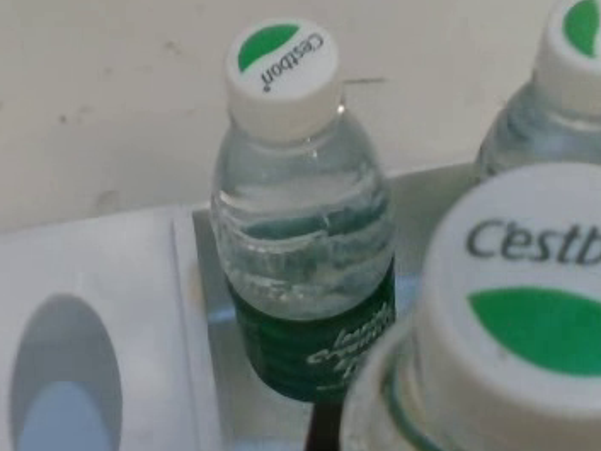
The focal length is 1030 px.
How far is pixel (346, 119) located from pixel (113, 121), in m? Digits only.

0.26

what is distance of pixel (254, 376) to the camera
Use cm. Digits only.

43

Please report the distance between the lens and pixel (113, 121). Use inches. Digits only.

21

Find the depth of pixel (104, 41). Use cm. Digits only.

57

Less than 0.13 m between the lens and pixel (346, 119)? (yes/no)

no

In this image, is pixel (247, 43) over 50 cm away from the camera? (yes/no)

no

